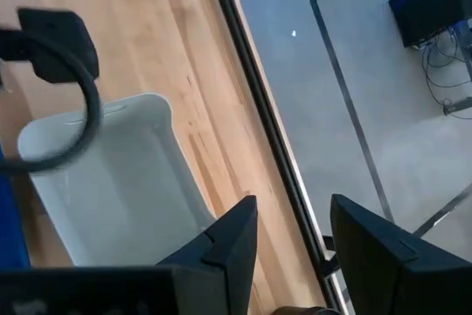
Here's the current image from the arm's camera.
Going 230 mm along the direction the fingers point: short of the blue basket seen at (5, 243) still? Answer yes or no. No.
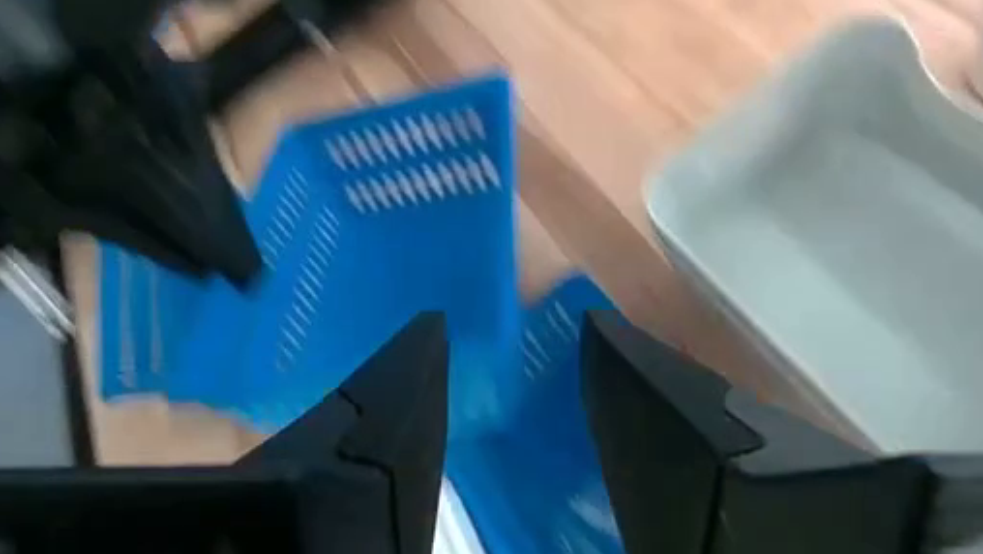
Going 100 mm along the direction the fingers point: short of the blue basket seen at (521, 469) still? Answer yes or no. Yes.
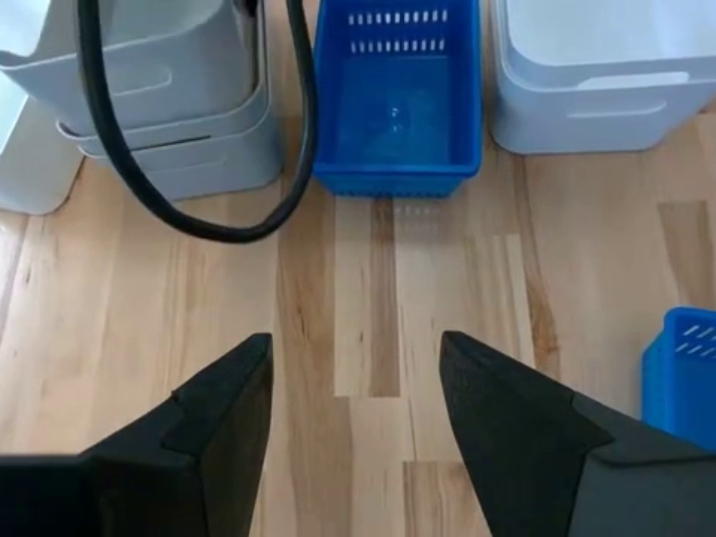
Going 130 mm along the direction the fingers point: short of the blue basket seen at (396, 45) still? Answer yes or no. Yes.
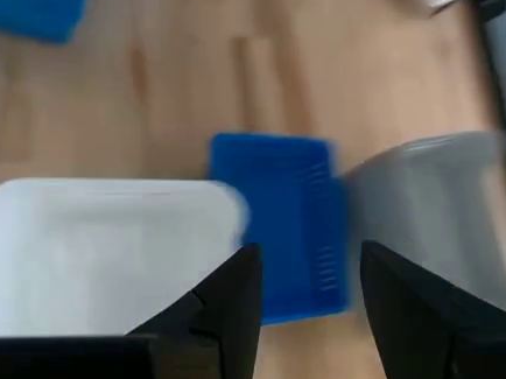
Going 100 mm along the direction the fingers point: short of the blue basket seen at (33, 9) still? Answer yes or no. Yes.
